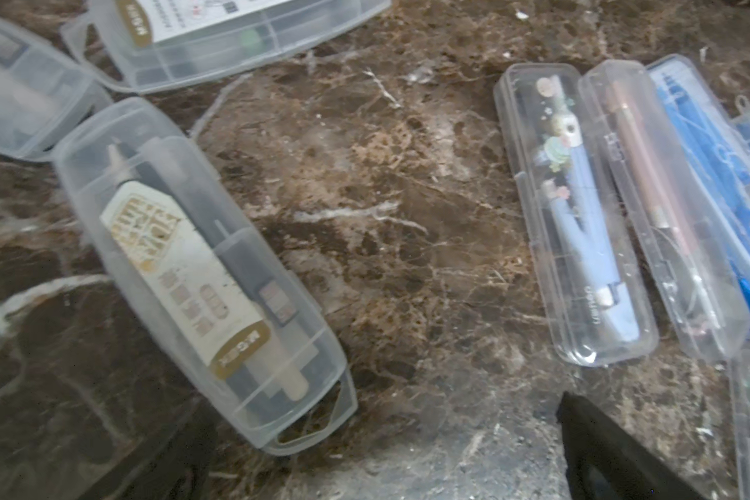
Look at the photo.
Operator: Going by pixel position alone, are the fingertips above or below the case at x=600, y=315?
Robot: The fingertips appear below the case at x=600, y=315 in the photo.
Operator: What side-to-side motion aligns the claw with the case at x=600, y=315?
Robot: About 94 mm right, I think.
